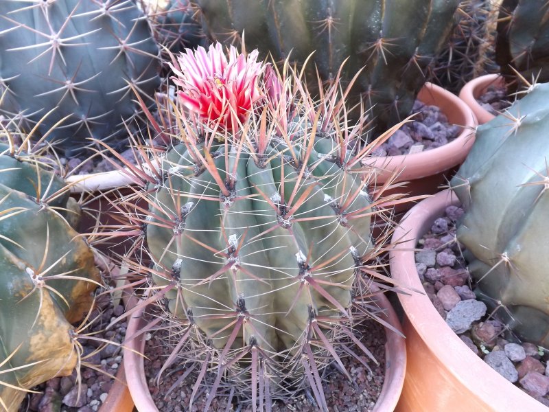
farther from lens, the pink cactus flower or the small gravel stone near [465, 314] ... the small gravel stone
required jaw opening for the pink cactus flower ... 0.06 m
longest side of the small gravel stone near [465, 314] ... 0.03 m
